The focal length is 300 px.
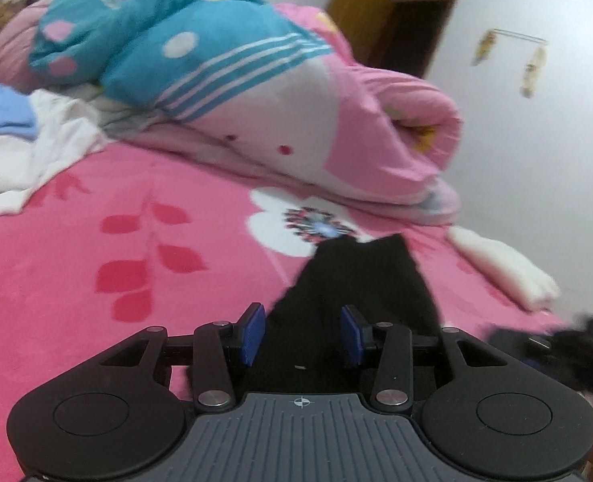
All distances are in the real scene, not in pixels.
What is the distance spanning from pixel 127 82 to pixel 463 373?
560 millimetres

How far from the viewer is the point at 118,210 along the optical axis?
280 mm

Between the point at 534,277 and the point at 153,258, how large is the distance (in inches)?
27.31

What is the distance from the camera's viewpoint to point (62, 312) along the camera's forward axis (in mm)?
147

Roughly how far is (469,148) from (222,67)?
157.4cm

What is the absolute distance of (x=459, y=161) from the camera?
60.03 inches

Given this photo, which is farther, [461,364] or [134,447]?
[461,364]

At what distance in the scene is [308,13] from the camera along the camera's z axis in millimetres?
565

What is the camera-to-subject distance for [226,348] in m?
0.091

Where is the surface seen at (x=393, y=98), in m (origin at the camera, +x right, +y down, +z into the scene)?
(0.193, -0.286, 0.530)

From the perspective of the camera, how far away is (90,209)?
0.260 m

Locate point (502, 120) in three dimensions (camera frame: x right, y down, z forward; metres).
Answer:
(1.119, -0.660, 1.259)

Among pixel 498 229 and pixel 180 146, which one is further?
pixel 498 229

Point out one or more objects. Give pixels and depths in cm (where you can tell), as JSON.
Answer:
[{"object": "pink bed", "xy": [81, 233], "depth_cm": 22.2}, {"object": "black garment", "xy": [362, 286]}]

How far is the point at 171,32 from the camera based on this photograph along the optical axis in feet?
1.244

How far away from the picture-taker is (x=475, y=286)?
48.0 centimetres

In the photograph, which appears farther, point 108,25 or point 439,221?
point 439,221

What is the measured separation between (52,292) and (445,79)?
2.159 m
